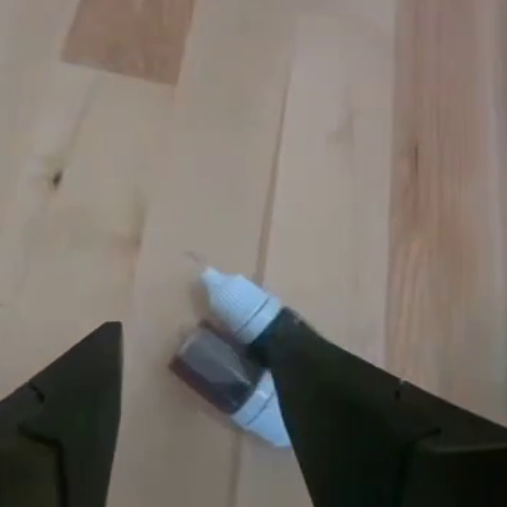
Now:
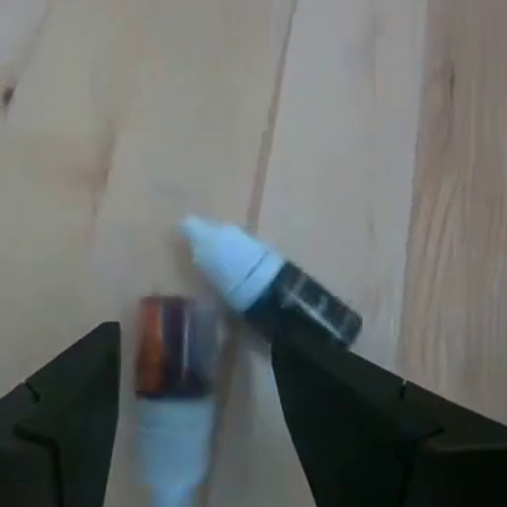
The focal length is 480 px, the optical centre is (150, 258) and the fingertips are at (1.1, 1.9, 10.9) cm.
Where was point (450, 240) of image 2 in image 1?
[421, 289]
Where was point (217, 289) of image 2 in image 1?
[228, 326]
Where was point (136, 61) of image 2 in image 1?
[159, 148]
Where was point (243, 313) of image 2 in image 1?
[249, 345]
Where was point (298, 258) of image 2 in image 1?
[295, 303]
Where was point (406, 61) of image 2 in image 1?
[378, 141]
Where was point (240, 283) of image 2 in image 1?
[247, 322]
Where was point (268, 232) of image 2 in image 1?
[273, 284]
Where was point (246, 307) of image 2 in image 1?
[251, 340]
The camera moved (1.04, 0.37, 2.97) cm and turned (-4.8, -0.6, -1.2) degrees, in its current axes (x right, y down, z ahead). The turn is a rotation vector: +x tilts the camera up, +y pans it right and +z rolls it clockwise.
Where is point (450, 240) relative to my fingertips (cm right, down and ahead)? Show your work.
In image 1: (421, 289)
Lens distortion: small
With the camera's turn undone = (421, 289) rotated by (4.8, 0.6, 1.2) degrees = (427, 255)
Parallax in x = 427 - 450 = -23 px
Pixels from centre = 427 - 150 = 277 px
Depth = (focal length · move right - pixels from centre · move ahead) / parallax = (480 · 1.04 - 277 · 2.97) / (-23) = (499.2 - 822.69) / (-23) = -323.49 / (-23) = 14.1 cm
Right of the camera = (x - centre x) · depth / focal length = (450 - 150) · 14.1 / 480 = 8.8 cm
Down from the camera = (y - centre y) · depth / focal length = (240 - 258) · 14.1 / 480 = -0.5 cm
Offset = (right, down, depth) - fingertips = (8.8, -0.5, 14.1) - (1.1, 1.9, 10.9) = (7.7, -2.4, 3.2) cm
Between the fingers? no
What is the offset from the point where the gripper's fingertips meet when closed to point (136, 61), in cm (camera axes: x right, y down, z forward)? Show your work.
In image 1: (159, 148)
Lens distortion: small
With the camera's turn undone = (159, 148) rotated by (4.8, 0.6, 1.2) degrees = (167, 105)
Parallax in y = 105 - 61 = 44 px
Pixels from centre = 105 - 258 = -153 px
Depth = (focal length · move down - pixels from centre · move ahead) / parallax = (480 · 0.37 - (-153) · 2.97) / 44 = (177.6 - (-454.41)) / 44 = 632.01 / 44 = 14.4 cm
Right of the camera = (x - centre x) · depth / focal length = (136 - 150) · 14.4 / 480 = -0.4 cm
Down from the camera = (y - centre y) · depth / focal length = (61 - 258) · 14.4 / 480 = -5.9 cm
Offset = (right, down, depth) - fingertips = (-0.4, -5.9, 14.4) - (1.1, 1.9, 10.9) = (-1.5, -7.8, 3.5) cm
Between the fingers? no
